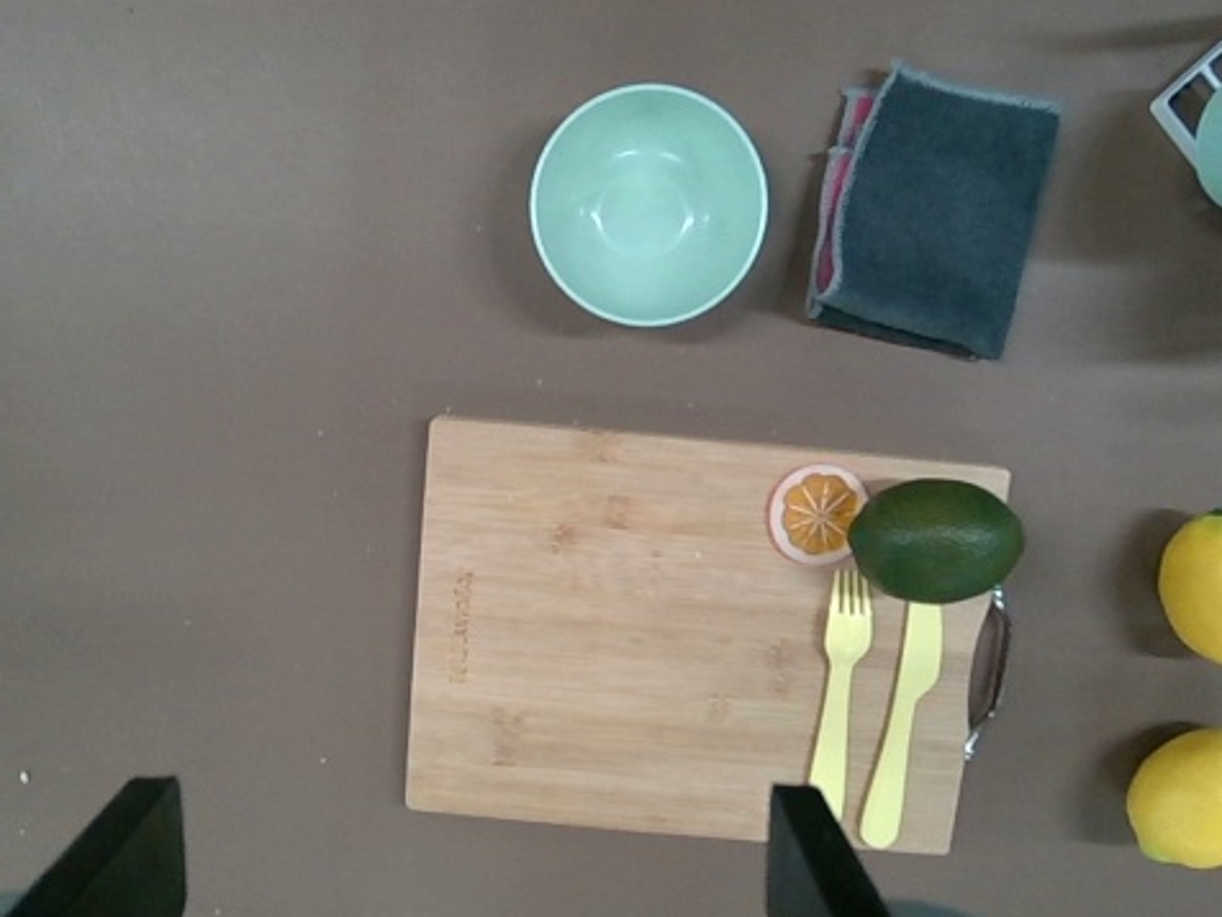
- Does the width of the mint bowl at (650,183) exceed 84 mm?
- Yes.
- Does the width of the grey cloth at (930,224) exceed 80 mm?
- Yes.
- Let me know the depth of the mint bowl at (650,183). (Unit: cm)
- The depth is 53.9 cm.
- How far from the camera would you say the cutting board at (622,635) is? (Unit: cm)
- Looks like 57.7 cm.
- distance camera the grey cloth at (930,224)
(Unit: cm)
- 53.2 cm, roughly.
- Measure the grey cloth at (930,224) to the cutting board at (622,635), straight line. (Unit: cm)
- Estimated: 28.4 cm.
